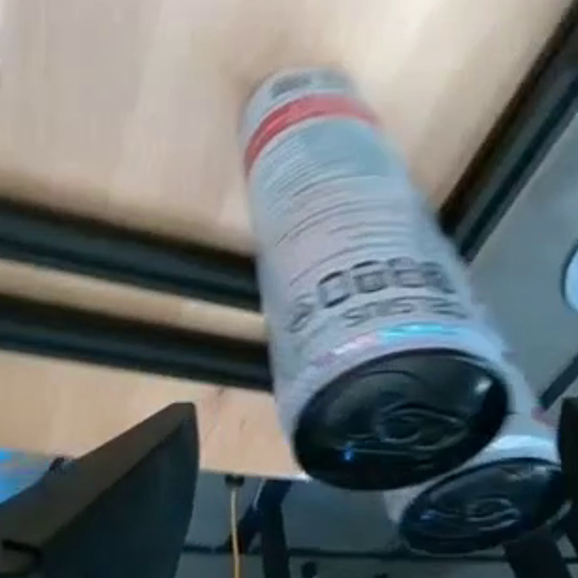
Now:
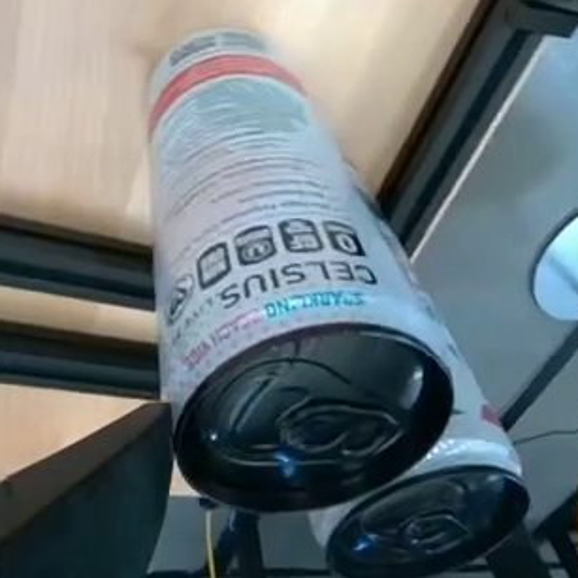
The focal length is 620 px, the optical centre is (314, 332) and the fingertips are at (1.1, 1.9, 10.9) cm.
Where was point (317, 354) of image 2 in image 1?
[411, 368]
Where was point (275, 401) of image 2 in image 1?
[374, 402]
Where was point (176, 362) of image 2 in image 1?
[302, 364]
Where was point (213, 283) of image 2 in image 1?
[336, 304]
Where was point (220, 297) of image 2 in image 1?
[343, 317]
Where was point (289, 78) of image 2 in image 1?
[376, 117]
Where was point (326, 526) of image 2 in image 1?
[399, 504]
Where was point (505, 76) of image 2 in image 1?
[567, 110]
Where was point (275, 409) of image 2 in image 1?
[373, 408]
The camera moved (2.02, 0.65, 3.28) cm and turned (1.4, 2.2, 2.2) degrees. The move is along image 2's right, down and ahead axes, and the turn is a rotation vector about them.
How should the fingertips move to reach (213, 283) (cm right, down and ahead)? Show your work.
Match in image 1: (336, 304)
Lens distortion: small
With the camera's turn undone = (336, 304) rotated by (-1.4, -2.2, -2.2) degrees = (311, 319)
Shift in x = 311 − 213 = 98 px
Pixels from centre = 311 − 314 = -3 px
Depth = (focal length × move right − pixels from centre × move ahead) ÷ shift = (620 × 2.02 − (-3) × 3.28) ÷ 98 = (1252.4 − (-9.84)) ÷ 98 = 1262.24 ÷ 98 = 12.9 cm
Right of the camera = (x − centre x) × depth ÷ focal length = (213 − 314) × 12.9 ÷ 620 = -2.1 cm
Down from the camera = (y − centre y) × depth ÷ focal length = (283 − 332) × 12.9 ÷ 620 = -1.0 cm
Offset = (right, down, depth) − fingertips = (-2.1, -1.0, 12.9) − (1.1, 1.9, 10.9) = (-3.2, -2.9, 2.0) cm
Would closing now pinch that exact spot? no
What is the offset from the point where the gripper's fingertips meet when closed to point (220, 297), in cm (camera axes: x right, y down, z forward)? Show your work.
Match in image 1: (343, 317)
Lens distortion: small
With the camera's turn undone = (343, 317) rotated by (-1.4, -2.2, -2.2) degrees = (319, 332)
Shift in x = 319 − 220 = 99 px
Pixels from centre = 319 − 314 = 5 px
Depth = (focal length × move right − pixels from centre × move ahead) ÷ shift = (620 × 2.02 − 5 × 3.28) ÷ 99 = (1252.4 − 16.4) ÷ 99 = 1236 ÷ 99 = 12.5 cm
Right of the camera = (x − centre x) × depth ÷ focal length = (220 − 314) × 12.5 ÷ 620 = -1.9 cm
Down from the camera = (y − centre y) × depth ÷ focal length = (297 − 332) × 12.5 ÷ 620 = -0.7 cm
Offset = (right, down, depth) − fingertips = (-1.9, -0.7, 12.5) − (1.1, 1.9, 10.9) = (-3.0, -2.6, 1.6) cm
Would closing now pinch that exact spot? no
